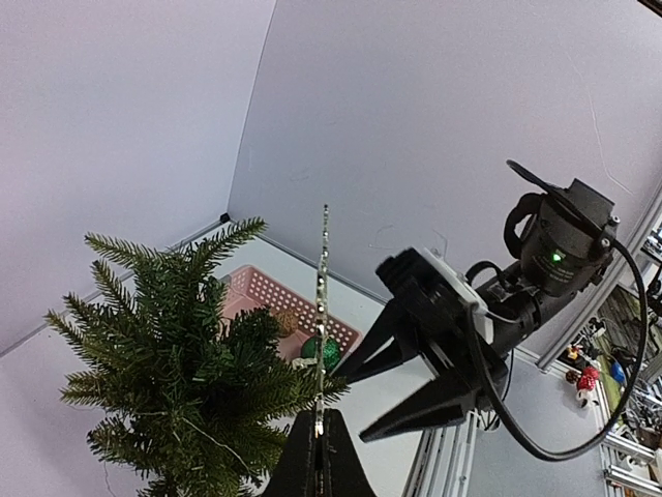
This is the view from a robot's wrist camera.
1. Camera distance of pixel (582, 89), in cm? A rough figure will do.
56 centimeters
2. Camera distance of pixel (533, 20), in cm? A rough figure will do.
55 centimeters
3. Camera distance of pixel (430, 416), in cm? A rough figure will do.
22 centimeters
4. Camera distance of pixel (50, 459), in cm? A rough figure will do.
35 centimeters
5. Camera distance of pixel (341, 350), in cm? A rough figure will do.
70 centimeters
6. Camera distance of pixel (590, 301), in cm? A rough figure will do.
72 centimeters
